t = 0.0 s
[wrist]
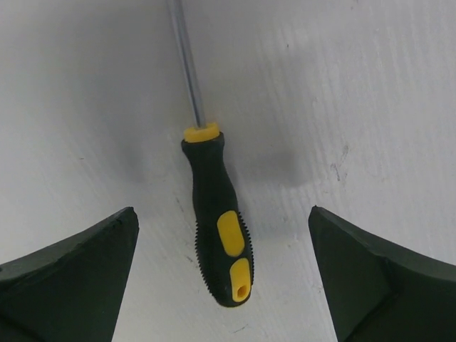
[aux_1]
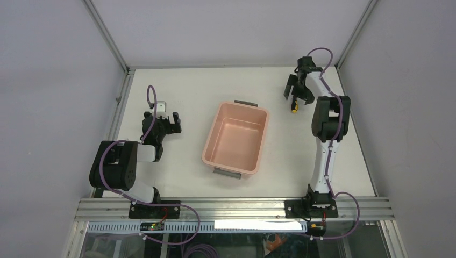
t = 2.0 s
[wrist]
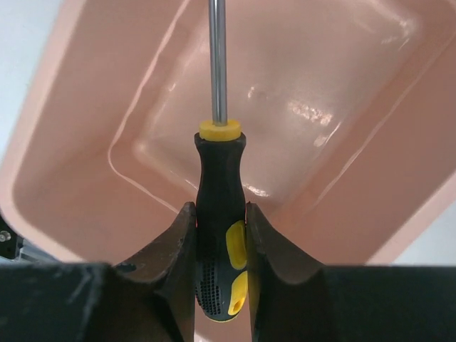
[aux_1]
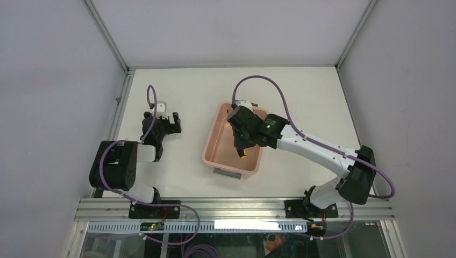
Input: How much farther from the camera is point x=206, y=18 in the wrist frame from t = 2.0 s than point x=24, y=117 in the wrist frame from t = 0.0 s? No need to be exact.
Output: 117 mm.
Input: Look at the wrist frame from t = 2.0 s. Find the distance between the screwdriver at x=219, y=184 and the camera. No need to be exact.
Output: 129 mm.
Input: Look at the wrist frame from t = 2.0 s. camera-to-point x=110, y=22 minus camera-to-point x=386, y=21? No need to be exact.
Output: -86 mm.
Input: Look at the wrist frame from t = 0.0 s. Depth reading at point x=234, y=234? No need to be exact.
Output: 155 mm.
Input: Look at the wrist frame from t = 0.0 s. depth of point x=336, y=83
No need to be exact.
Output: 147 mm.
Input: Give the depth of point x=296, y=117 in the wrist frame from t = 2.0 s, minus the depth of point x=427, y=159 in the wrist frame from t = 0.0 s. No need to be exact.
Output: 127 mm.
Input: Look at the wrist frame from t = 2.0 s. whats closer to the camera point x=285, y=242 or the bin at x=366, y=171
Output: Point x=285, y=242.
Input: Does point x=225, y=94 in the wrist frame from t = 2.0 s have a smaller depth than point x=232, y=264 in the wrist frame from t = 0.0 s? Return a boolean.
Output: True
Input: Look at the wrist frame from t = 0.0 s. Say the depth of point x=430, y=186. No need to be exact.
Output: 168 mm.
